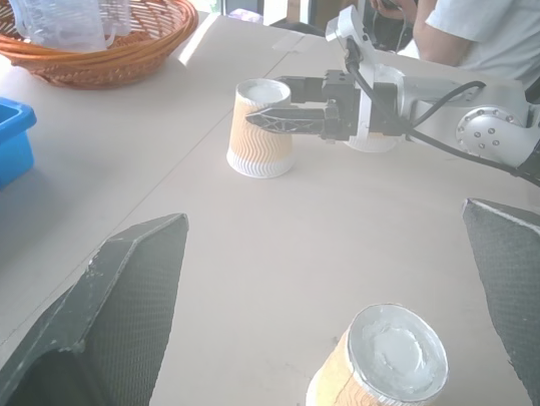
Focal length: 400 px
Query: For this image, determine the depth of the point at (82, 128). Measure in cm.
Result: 44.5 cm
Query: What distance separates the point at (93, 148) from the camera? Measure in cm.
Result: 42.2 cm
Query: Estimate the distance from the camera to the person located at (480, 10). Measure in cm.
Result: 77.4 cm
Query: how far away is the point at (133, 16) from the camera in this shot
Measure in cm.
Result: 60.2 cm
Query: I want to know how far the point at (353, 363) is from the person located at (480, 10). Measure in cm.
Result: 84.4 cm
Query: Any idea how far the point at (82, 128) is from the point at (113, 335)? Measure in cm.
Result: 43.4 cm
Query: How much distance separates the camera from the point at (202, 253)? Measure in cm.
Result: 32.7 cm
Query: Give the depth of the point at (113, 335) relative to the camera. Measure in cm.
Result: 6.5 cm
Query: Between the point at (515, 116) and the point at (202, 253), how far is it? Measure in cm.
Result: 27.2 cm
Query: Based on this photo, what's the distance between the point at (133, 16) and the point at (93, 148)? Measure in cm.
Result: 28.7 cm
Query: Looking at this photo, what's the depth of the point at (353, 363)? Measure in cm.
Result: 18.5 cm
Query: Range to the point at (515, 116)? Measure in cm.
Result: 30.1 cm
